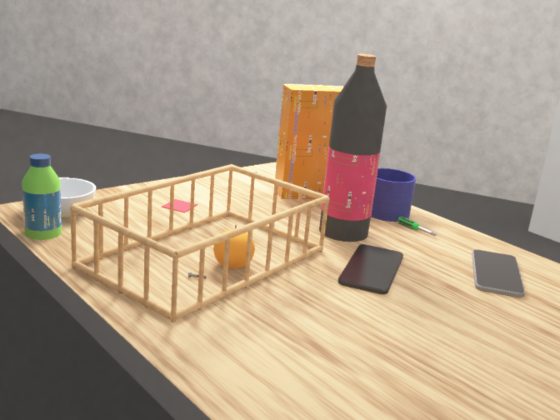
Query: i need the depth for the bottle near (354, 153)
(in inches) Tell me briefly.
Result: The camera sees the bottle near (354, 153) at a depth of 41.8 inches.
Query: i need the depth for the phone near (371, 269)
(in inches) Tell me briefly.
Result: The camera sees the phone near (371, 269) at a depth of 39.3 inches.
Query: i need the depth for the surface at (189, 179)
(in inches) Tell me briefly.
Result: The camera sees the surface at (189, 179) at a depth of 42.0 inches.
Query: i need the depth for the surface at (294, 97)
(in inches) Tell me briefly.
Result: The camera sees the surface at (294, 97) at a depth of 48.2 inches.
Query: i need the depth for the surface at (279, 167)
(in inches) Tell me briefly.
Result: The camera sees the surface at (279, 167) at a depth of 51.2 inches.
